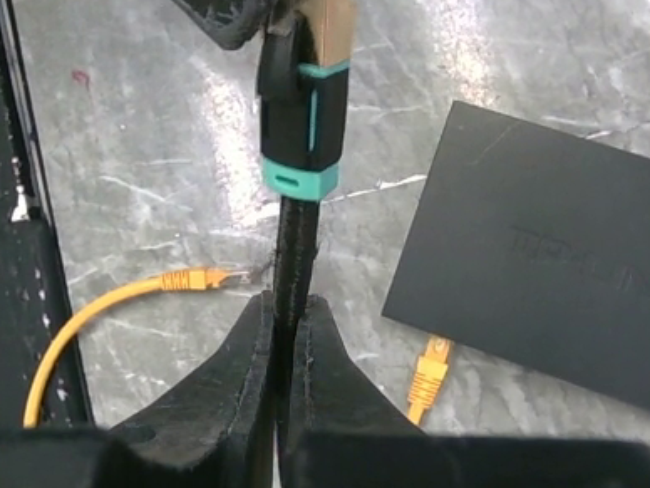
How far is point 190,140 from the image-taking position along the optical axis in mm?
329

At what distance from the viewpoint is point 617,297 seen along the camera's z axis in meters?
0.275

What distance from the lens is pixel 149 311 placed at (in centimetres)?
33.2

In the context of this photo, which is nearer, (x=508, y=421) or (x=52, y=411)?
(x=508, y=421)

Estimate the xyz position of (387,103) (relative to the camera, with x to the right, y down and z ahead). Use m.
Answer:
(0.030, -0.067, 0.315)

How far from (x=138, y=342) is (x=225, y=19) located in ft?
0.879

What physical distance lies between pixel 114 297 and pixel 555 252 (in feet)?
0.672

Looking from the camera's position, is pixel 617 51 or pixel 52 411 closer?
pixel 617 51

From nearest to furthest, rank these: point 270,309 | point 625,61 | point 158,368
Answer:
point 270,309 < point 625,61 < point 158,368

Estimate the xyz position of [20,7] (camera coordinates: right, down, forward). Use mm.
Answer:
(-162, -126, 344)

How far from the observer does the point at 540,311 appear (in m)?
0.280

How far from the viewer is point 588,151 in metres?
0.277

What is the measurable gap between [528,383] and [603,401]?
0.034 metres

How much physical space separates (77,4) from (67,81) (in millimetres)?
41

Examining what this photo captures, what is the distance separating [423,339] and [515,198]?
79 millimetres

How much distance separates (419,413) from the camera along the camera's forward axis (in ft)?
0.984

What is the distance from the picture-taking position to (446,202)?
285 mm

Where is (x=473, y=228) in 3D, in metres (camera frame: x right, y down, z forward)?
(0.063, -0.007, 0.284)

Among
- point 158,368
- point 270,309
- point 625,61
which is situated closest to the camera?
point 270,309

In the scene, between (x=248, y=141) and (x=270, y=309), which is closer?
(x=270, y=309)

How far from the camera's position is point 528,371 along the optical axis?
305 mm

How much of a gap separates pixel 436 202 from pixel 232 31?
0.672 feet

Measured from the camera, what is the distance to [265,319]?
4.87 inches
